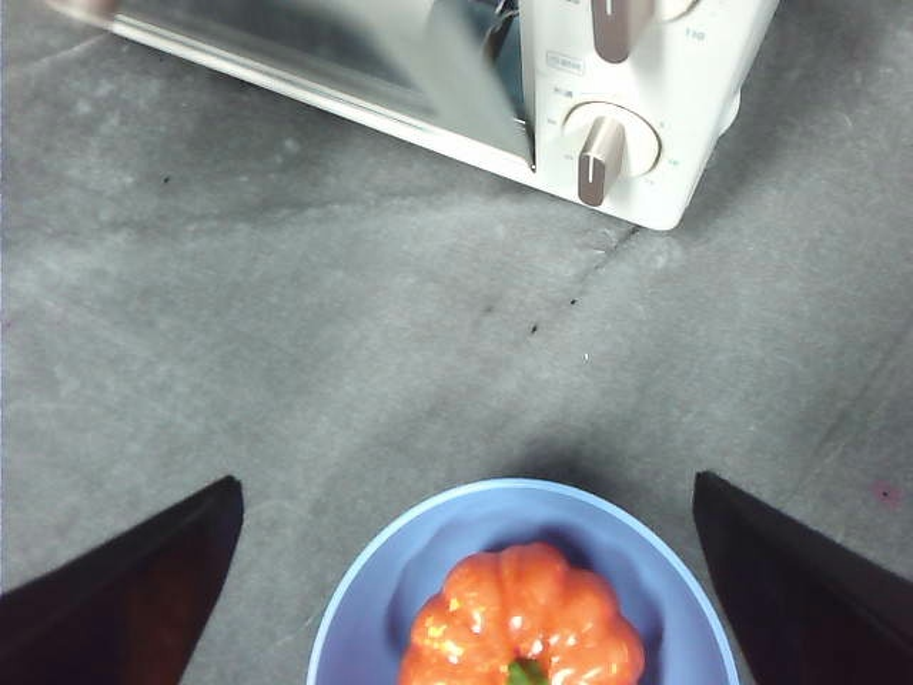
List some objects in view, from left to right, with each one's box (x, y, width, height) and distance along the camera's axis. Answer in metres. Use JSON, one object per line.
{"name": "white toaster oven", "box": [53, 0, 724, 230], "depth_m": 0.216}
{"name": "blue bowl", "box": [307, 480, 432, 205], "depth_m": 0.228}
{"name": "orange pumpkin", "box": [398, 542, 247, 143], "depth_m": 0.201}

